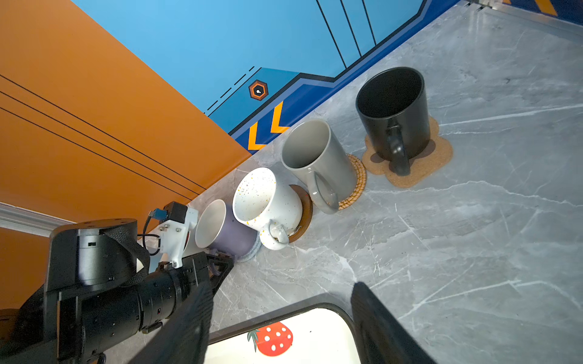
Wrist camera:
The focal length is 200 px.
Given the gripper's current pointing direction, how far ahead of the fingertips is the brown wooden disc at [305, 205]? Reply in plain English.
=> Along the gripper's pointing direction, the brown wooden disc at [305, 205] lies ahead of the fingertips by 250mm.
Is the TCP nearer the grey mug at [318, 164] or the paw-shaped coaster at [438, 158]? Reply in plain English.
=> Of the grey mug at [318, 164] and the paw-shaped coaster at [438, 158], the fingers are closer to the grey mug.
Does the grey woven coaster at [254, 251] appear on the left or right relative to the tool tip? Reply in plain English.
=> Measured against the claw, the grey woven coaster at [254, 251] lies left.
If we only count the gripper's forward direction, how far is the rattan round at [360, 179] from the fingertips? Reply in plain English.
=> The remaining forward travel before the fingers are even with the rattan round at [360, 179] is 238mm.
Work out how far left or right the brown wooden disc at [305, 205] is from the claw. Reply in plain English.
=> I need to move sideways to line up with the brown wooden disc at [305, 205], and the move is 43mm to the right.
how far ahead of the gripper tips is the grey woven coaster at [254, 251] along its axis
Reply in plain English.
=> Depth-wise, along the approach, the grey woven coaster at [254, 251] lies in front of the fingers by 234mm.
